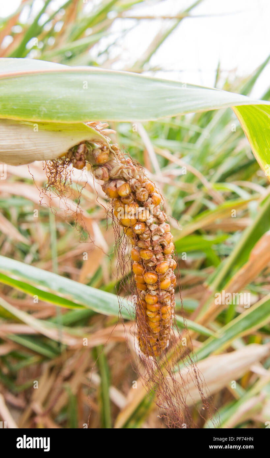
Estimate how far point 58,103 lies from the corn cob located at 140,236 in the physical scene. 10.0 centimetres
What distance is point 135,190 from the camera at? 25.5 centimetres
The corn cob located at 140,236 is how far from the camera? 26.1 centimetres
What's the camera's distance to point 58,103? 23.0 centimetres
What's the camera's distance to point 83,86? 23.5 centimetres
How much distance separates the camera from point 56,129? 24.5 centimetres
